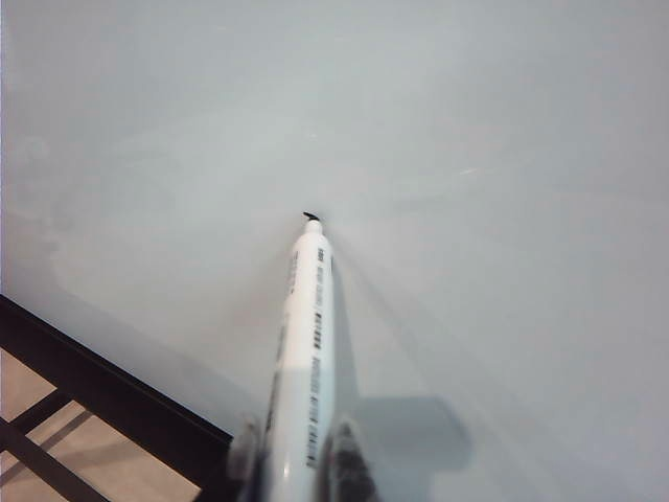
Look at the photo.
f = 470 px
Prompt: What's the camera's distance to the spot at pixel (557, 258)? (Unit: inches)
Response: 6.1 in, roughly.

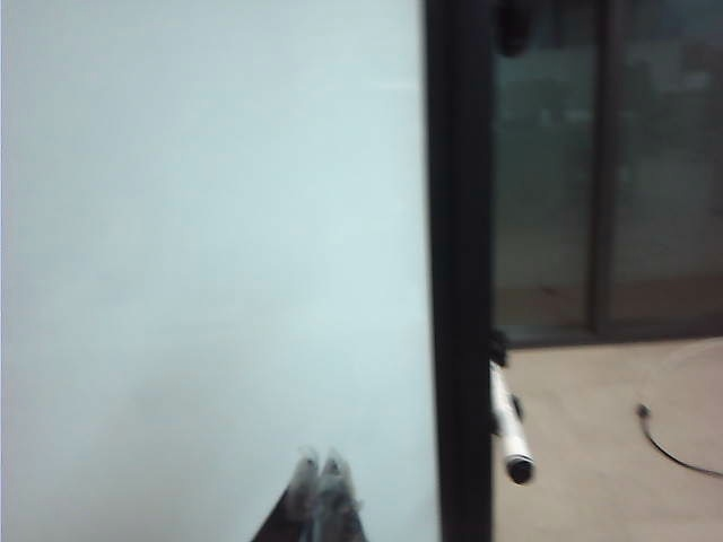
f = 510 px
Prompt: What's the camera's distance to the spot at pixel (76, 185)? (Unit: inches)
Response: 12.2 in, roughly.

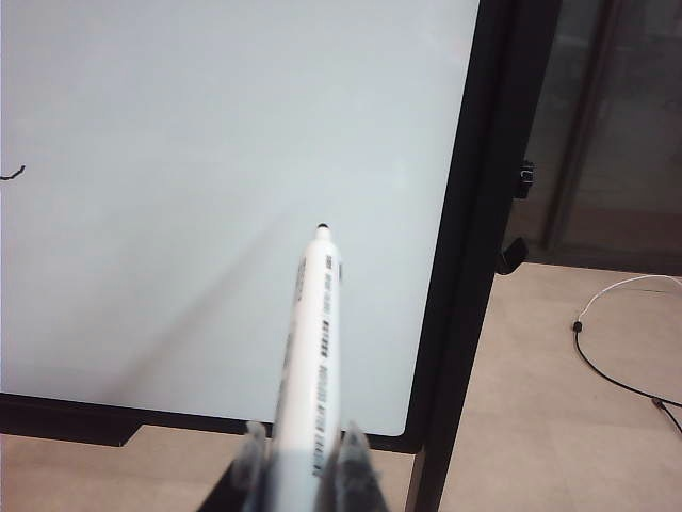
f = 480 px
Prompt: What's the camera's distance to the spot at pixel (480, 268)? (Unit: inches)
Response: 11.8 in, roughly.

